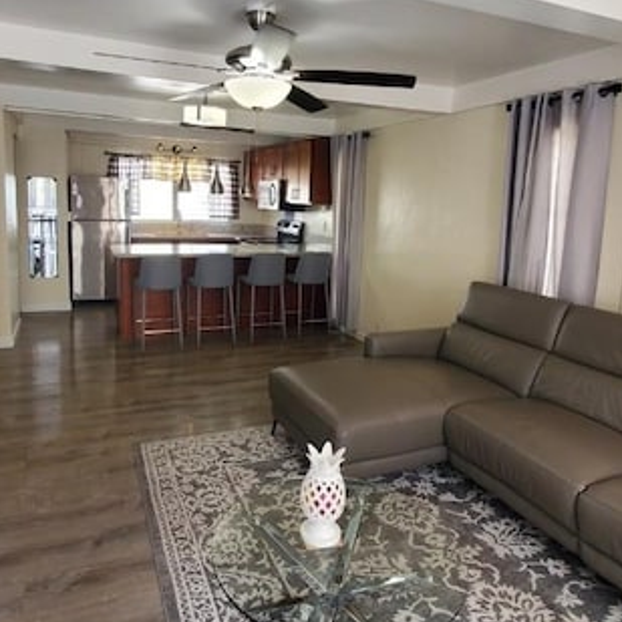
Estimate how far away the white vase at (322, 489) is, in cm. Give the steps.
Edges: (324, 442), (323, 550)
Real span: about 35.0 cm
Apparent span = sqrt((324 - 323)^2 + (550 - 442)^2) = 108 px
Focal length: about 540 px
Depth = focal length * real span / apparent span = 540 * 35.0 / 108 = 175.0 cm
